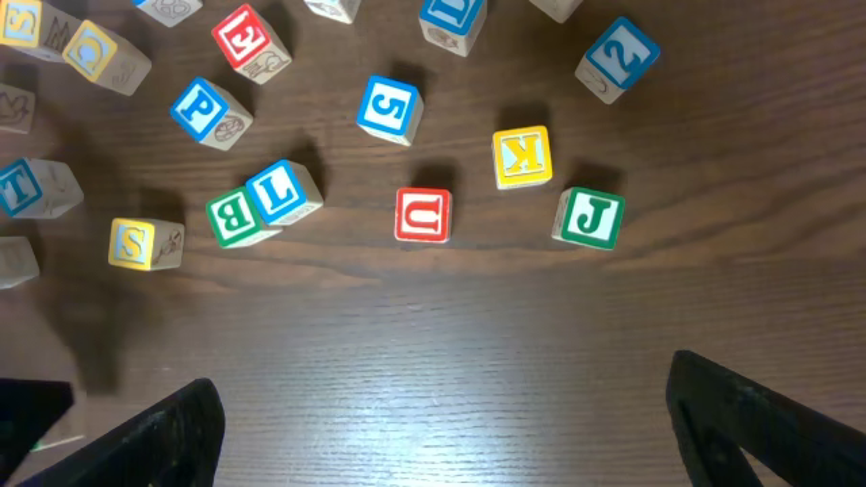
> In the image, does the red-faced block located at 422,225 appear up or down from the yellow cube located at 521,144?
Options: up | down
down
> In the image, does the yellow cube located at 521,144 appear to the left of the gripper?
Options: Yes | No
No
